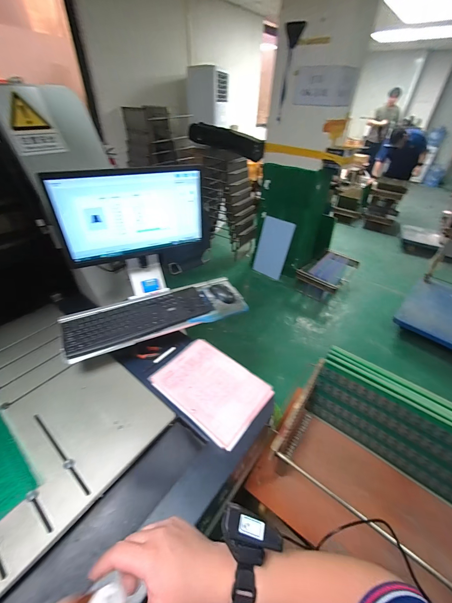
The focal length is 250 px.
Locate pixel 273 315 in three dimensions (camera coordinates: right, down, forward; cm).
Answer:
(43.6, 13.0, 230.1)

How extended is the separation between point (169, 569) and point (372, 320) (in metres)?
2.409

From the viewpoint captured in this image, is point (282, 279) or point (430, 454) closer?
point (430, 454)

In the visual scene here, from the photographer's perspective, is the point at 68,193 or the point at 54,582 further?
the point at 68,193

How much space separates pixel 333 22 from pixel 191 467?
266.7 cm

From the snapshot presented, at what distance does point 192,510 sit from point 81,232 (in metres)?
0.751

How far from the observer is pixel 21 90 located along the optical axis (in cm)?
82.6

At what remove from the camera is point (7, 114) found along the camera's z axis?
31.12 inches

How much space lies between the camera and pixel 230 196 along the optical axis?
266.8cm

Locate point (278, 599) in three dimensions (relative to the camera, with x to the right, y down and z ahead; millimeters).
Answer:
(57, 324, 274)

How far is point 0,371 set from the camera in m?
0.780

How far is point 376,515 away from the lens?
33.57 inches

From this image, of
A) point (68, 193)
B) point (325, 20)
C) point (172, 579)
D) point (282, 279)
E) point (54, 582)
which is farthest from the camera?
point (282, 279)

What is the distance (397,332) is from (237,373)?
1.969 m

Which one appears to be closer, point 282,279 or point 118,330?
point 118,330

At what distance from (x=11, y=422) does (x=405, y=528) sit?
1.234 metres

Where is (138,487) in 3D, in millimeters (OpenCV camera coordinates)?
(-205, 436, 592)

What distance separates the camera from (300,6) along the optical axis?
1689 millimetres

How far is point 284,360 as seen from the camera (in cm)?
194.7

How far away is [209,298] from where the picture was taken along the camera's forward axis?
941 mm

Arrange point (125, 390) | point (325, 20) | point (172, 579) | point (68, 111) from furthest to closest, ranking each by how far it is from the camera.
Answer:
point (325, 20) → point (68, 111) → point (125, 390) → point (172, 579)

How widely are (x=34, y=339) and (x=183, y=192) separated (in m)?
0.784

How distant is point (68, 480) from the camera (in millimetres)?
566
